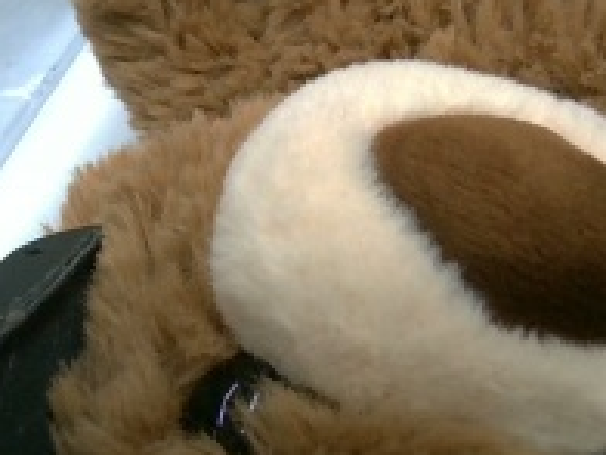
**Let me know the depth of the surface at (128, 326). Use mm.**
85 mm

**Can you tell how far the surface at (335, 116) is from the camera? Use mm.**
86 mm

**distance camera the surface at (326, 425)
Use mm.**
73 mm

**How much distance separates the camera from the surface at (545, 181)? Use mm.**
76 mm

